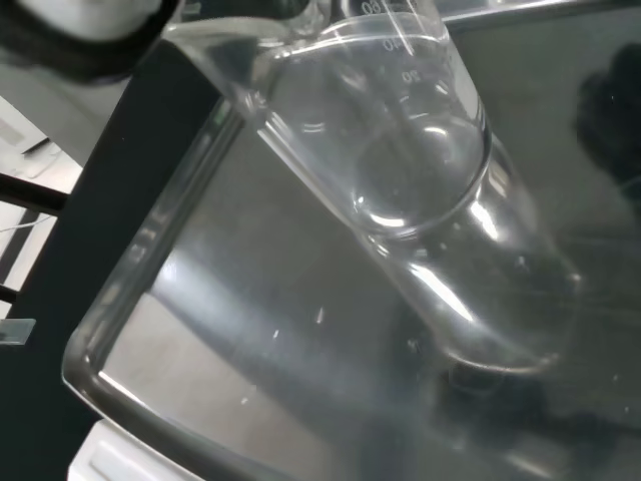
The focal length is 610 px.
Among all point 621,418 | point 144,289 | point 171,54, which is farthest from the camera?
point 171,54

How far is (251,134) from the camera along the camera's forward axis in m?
0.24

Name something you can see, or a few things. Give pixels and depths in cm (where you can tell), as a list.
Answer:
- beaker (412,191)
- pan (230,341): 17.9 cm

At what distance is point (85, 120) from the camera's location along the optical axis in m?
1.28

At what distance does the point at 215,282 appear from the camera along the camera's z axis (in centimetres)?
19.9

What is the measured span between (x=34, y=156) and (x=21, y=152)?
245 millimetres

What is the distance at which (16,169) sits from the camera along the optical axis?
259.4 cm

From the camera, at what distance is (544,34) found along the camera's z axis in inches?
7.15

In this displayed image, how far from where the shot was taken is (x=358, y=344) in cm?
15.5

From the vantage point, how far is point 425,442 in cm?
13.1

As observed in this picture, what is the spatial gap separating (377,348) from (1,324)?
1.171 feet

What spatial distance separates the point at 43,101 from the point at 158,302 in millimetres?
1210

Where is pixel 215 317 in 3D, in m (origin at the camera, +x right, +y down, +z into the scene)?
(-0.033, 0.023, 0.189)

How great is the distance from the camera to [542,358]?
0.423 ft

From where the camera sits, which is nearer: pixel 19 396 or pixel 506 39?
pixel 506 39

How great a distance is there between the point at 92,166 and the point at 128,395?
1.085 ft

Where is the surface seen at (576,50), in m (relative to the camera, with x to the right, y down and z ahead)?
(0.070, -0.053, 0.172)

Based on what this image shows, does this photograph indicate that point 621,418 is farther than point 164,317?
No
